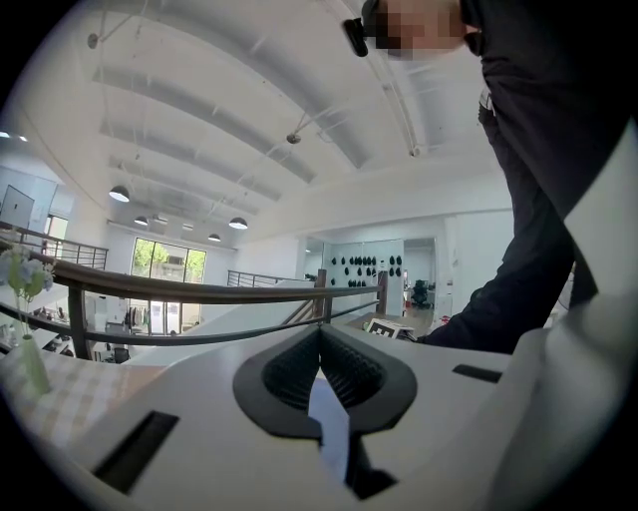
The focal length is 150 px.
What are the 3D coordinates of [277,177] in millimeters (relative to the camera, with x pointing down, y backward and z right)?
(-2068, -3877, -1096)

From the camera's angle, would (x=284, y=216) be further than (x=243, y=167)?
Yes

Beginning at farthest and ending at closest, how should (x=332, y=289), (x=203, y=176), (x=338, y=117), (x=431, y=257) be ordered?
1. (x=431, y=257)
2. (x=203, y=176)
3. (x=338, y=117)
4. (x=332, y=289)

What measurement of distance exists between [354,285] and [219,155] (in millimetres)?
5315

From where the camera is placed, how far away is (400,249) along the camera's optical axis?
13.280ft

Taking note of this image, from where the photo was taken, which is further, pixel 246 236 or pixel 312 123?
pixel 246 236

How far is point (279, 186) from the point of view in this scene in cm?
432.6

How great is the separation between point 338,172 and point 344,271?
3.131m

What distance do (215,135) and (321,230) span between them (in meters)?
3.197

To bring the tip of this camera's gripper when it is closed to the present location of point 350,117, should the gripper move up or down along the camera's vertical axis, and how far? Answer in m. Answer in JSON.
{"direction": "up", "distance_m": 2.321}

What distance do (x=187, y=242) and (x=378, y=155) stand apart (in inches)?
277.14

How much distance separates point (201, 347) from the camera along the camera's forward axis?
1538mm

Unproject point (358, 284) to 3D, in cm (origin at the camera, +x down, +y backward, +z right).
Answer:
(106.8, -467.2, 131.7)

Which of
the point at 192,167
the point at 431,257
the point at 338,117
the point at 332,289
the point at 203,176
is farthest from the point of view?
the point at 431,257

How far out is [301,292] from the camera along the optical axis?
37.33 inches

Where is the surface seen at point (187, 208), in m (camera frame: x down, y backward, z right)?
(-1.748, -4.851, -5.186)

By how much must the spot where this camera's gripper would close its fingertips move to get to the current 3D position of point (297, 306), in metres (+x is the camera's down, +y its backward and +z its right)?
(1.044, -2.765, -0.396)

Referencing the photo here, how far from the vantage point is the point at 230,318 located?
6.181ft

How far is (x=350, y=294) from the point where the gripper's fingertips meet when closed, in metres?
1.441

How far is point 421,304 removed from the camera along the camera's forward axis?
5233 millimetres

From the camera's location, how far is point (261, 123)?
7.471 feet

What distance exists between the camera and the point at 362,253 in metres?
4.778

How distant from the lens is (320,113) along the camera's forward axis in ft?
4.970

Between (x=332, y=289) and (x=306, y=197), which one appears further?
(x=306, y=197)

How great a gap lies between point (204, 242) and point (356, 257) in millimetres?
6151

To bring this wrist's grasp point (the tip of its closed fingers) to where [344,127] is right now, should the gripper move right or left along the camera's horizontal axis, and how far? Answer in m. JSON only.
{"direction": "right", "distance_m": 0.482}

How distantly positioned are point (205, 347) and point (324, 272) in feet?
8.549
